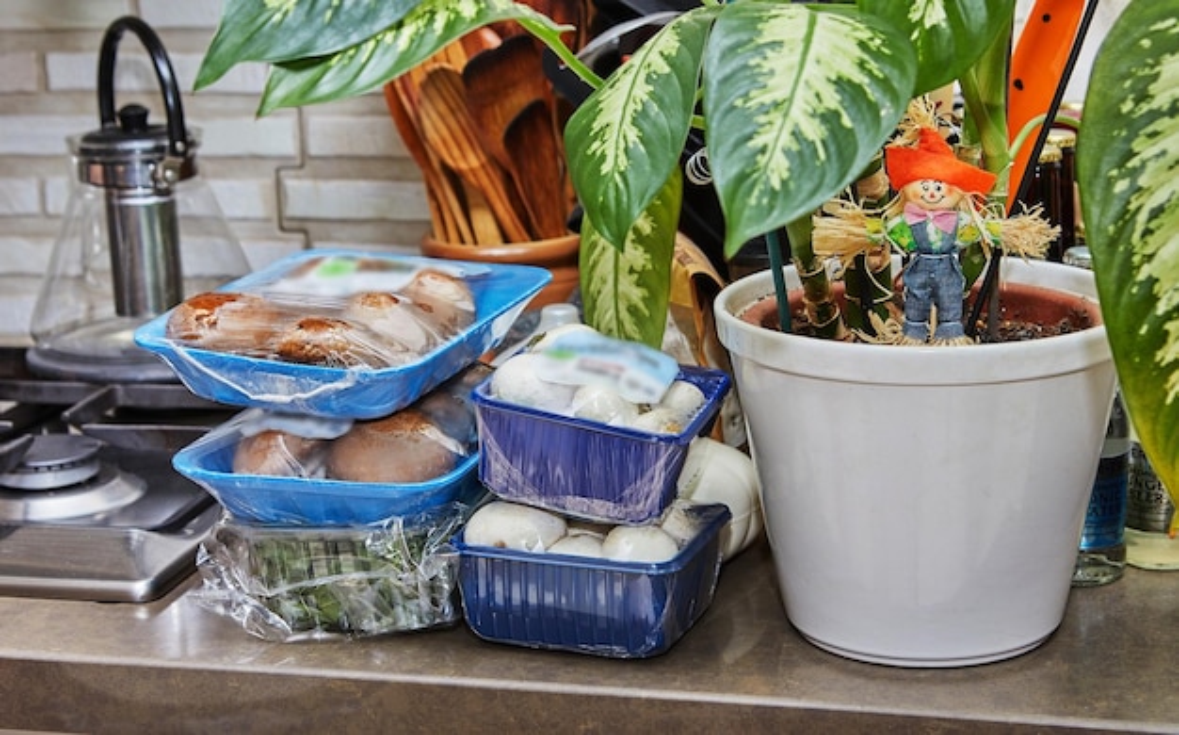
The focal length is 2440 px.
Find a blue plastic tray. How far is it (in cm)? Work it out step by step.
Pixel: (351, 381)
Edge pixels: (181, 377), (550, 279)
Span in the image = √((550 - 181)² + (377 - 279)²) = 382 px
Real span ≈ 20.2 cm
Depth = focal length × real span / span in the image = 2440 × 20.2 / 382 = 129.0 cm
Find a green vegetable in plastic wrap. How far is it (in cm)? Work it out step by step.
Pixel: (334, 577)
Edge pixels: (204, 579), (456, 573)
Span in the image = √((456 - 204)² + (579 - 573)²) = 252 px
Real span ≈ 13.6 cm
Depth = focal length × real span / span in the image = 2440 × 13.6 / 252 = 131.7 cm
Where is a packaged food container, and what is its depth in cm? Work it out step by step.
Pixel: (336, 330)
Edge pixels: (140, 345), (550, 277)
Span in the image = √((550 - 140)² + (345 - 277)²) = 416 px
Real span ≈ 22.1 cm
Depth = focal length × real span / span in the image = 2440 × 22.1 / 416 = 129.6 cm
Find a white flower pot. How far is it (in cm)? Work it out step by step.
Pixel: (923, 479)
Edge pixels: (739, 392), (1074, 547)
Span in the image = √((1074 - 739)² + (547 - 392)²) = 369 px
Real span ≈ 18.7 cm
Depth = focal length × real span / span in the image = 2440 × 18.7 / 369 = 123.7 cm
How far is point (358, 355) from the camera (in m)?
1.283
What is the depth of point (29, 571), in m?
1.397
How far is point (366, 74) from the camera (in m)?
1.186
